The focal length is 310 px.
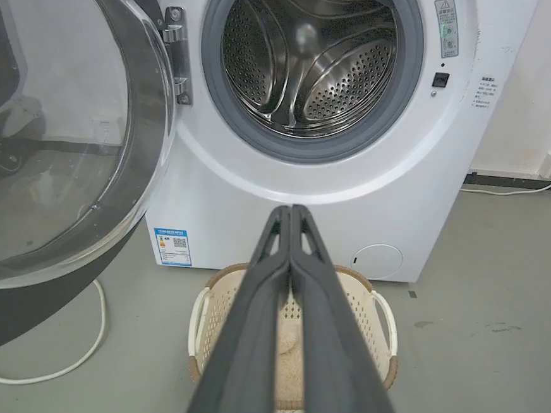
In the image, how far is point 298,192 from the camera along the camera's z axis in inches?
23.63

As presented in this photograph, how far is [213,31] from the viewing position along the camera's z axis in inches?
17.84

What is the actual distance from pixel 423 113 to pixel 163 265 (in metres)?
0.624

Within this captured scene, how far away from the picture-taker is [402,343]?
0.625 m

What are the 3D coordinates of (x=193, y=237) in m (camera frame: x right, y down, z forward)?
(-0.174, 0.066, 0.671)

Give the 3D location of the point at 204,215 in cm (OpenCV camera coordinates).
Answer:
(-14.2, 1.8, 63.2)

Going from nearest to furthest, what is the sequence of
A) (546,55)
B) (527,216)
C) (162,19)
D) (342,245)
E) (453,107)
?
(162,19)
(453,107)
(342,245)
(546,55)
(527,216)

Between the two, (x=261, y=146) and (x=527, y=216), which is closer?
(x=261, y=146)

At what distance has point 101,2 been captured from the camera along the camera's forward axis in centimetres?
29.4

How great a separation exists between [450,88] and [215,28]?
1.226 ft

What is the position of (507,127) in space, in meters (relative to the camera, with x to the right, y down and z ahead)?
(0.814, -0.277, 1.011)

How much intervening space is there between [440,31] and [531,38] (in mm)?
721

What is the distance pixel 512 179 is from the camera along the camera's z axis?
3.659 feet

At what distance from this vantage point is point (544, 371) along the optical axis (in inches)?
22.57

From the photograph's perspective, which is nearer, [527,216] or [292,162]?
[292,162]

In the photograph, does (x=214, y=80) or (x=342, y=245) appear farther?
(x=342, y=245)

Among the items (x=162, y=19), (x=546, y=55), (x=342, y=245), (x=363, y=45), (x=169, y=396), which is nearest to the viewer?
(x=162, y=19)

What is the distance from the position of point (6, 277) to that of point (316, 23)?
2.535ft

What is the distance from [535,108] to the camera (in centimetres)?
96.3

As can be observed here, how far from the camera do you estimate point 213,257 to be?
0.701m

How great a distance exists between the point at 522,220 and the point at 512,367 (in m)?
0.603

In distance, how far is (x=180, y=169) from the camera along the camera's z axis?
573mm

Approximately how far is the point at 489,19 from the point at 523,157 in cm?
93.0
